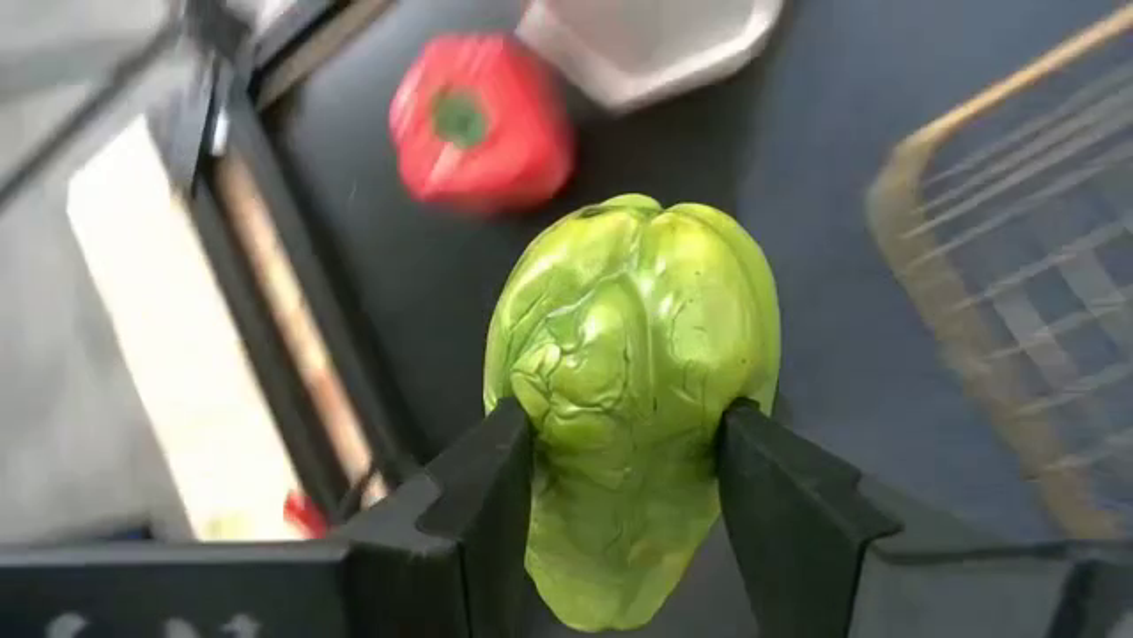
open gripper how much for the red pepper at <478, 123>?
Roughly 77mm
How far away does the red pepper at <478, 123> sit from the point where this was shot?
Roughly 247mm
